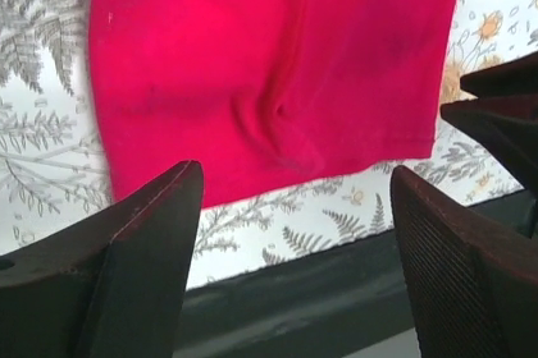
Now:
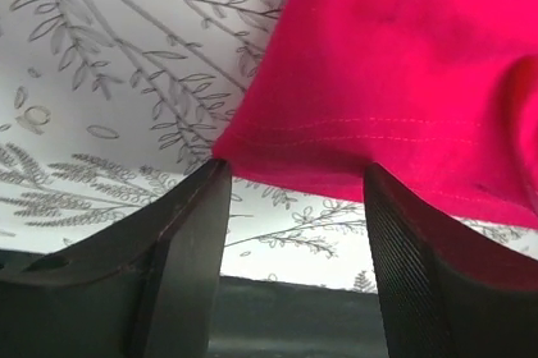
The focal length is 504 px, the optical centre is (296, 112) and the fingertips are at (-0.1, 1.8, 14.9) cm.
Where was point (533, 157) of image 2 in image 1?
[262, 140]
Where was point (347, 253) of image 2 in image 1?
[244, 242]
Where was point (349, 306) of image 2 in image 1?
[278, 280]
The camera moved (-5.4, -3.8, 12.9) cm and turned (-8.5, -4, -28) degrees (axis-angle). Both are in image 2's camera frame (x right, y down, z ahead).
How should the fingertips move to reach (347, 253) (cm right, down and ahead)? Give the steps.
Match in image 1: (244, 242)
Lens distortion: small
With the camera's turn undone = (244, 242) rotated by (8.5, 4, 28) degrees = (243, 137)
Parallax in y = 137 - 253 = -116 px
Pixels from centre = 137 - 112 = 25 px
Depth = (focal length · move down - pixels from centre · move ahead) / parallax = (504 · (-3.8) - 25 · 12.9) / (-116) = (-1915.2 - 322.5) / (-116) = -2237.7 / (-116) = 19.3 cm
Right of the camera = (x - centre x) · depth / focal length = (347 - 296) · 19.3 / 504 = 2.0 cm
Down from the camera = (y - centre y) · depth / focal length = (253 - 112) · 19.3 / 504 = 5.4 cm
From the fingertips = (right, down, depth) - fingertips = (2.0, 5.4, 19.3) - (-0.1, 1.8, 14.9) = (2.1, 3.6, 4.4) cm
Between the fingers? no
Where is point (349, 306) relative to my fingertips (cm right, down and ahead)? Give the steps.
Match in image 1: (278, 280)
Lens distortion: small
With the camera's turn undone = (278, 280) rotated by (8.5, 4, 28) degrees = (256, 184)
Parallax in y = 184 - 306 = -122 px
Pixels from centre = 184 - 112 = 72 px
Depth = (focal length · move down - pixels from centre · move ahead) / parallax = (504 · (-3.8) - 72 · 12.9) / (-122) = (-1915.2 - 928.8) / (-122) = -2844 / (-122) = 23.3 cm
Right of the camera = (x - centre x) · depth / focal length = (349 - 296) · 23.3 / 504 = 2.5 cm
Down from the camera = (y - centre y) · depth / focal length = (306 - 112) · 23.3 / 504 = 9.0 cm
From the fingertips = (right, down, depth) - fingertips = (2.5, 9.0, 23.3) - (-0.1, 1.8, 14.9) = (2.6, 7.2, 8.4) cm
Between the fingers? no
